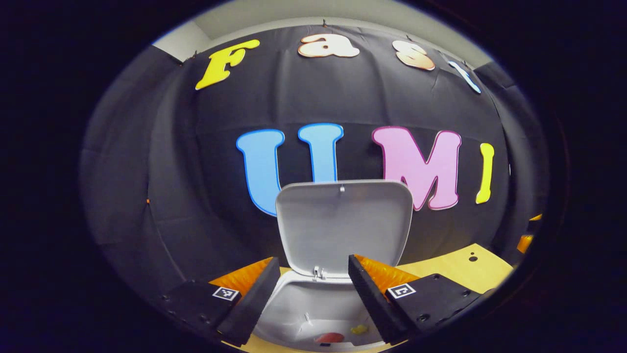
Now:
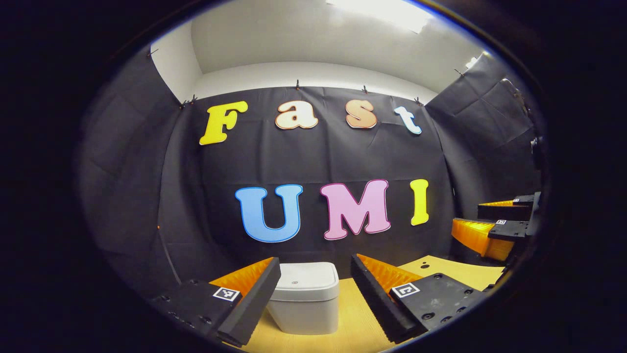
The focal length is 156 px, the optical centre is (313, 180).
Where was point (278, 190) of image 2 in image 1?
[303, 133]
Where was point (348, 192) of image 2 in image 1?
[413, 142]
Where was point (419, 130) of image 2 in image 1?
[478, 89]
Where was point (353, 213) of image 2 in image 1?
[418, 176]
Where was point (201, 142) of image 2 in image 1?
[197, 87]
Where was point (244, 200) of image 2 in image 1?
[249, 150]
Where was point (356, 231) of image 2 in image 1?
[418, 205]
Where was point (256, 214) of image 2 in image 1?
[267, 171]
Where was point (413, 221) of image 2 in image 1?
[478, 198]
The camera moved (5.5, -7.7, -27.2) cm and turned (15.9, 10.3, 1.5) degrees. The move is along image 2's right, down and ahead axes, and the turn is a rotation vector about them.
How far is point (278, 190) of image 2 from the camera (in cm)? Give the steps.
Same point in image 1: (303, 133)
Lens distortion: too large to triangulate
Depth ~ 69.8 cm
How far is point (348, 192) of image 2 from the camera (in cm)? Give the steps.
Same point in image 1: (413, 142)
Lens distortion: too large to triangulate
Depth ~ 73.0 cm
